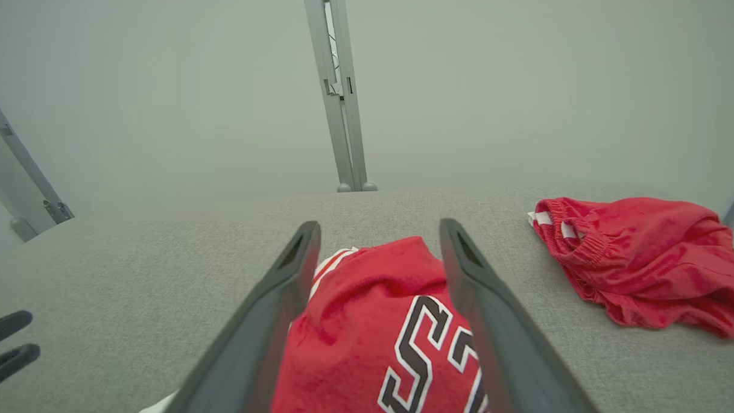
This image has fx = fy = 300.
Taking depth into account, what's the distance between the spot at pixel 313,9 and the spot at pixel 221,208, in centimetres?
About 43.8cm.
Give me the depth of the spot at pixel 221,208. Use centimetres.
About 48.7cm.
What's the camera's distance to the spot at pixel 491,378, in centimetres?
About 6.6cm.
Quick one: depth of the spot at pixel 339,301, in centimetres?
About 18.7cm.
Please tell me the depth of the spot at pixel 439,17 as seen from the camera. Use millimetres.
About 577mm.
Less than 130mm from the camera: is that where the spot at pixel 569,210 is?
No.
